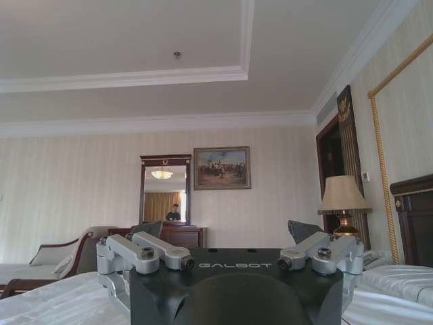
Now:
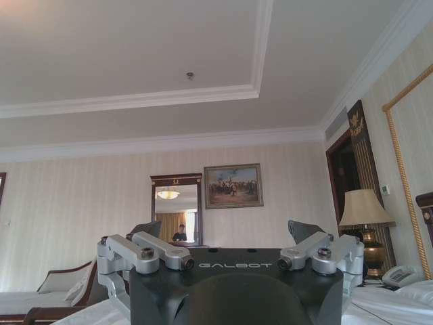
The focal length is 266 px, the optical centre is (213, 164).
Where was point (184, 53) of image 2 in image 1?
[169, 31]
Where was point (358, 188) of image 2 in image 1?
[342, 174]
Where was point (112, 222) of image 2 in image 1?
[102, 200]
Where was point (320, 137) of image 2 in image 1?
[311, 122]
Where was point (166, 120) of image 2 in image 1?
[156, 100]
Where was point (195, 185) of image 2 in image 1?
[184, 166]
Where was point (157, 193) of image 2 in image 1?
[150, 173]
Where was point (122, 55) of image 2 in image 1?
[106, 32]
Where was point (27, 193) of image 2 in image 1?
[19, 170]
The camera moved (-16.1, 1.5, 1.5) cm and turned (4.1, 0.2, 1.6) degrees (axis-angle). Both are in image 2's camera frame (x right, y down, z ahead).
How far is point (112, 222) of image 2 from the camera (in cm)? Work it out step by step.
In image 1: (102, 200)
Lens distortion: small
Without the rotation = (102, 200) rotated by (-4.1, -0.2, -1.6) degrees = (101, 223)
Disparity in x = 101 - 112 = -11 px
Pixels from centre = 101 - 213 = -112 px
Depth = (focal length * move right - pixels from centre * move ahead) / disparity = (266 * (-16.1) - (-112) * 1.5) / (-11) = (-4282.6 - (-168)) / (-11) = -4114.6 / (-11) = 374.1 cm
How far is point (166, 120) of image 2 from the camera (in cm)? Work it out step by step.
In image 1: (156, 100)
Lens distortion: small
Without the rotation = (156, 100) rotated by (-4.1, -0.2, -1.6) degrees = (154, 121)
Disparity in x = 154 - 166 = -12 px
Pixels from centre = 154 - 213 = -59 px
Depth = (focal length * move right - pixels from centre * move ahead) / disparity = (266 * (-16.1) - (-59) * 1.5) / (-12) = (-4282.6 - (-88.5)) / (-12) = -4194.1 / (-12) = 349.5 cm
